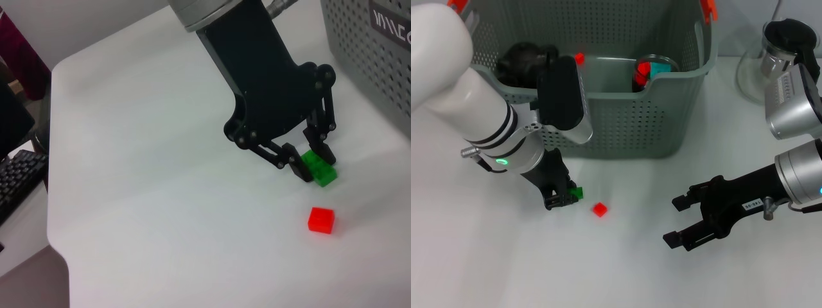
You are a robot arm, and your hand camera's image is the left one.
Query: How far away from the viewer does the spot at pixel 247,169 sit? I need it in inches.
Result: 14 in.
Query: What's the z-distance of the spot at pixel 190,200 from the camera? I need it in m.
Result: 0.35 m.
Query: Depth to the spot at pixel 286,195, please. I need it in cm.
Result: 32 cm.
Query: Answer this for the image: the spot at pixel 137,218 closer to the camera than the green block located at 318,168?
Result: No.
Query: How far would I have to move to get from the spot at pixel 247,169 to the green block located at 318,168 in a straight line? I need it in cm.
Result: 7 cm.
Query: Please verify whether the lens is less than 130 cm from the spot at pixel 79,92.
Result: Yes.
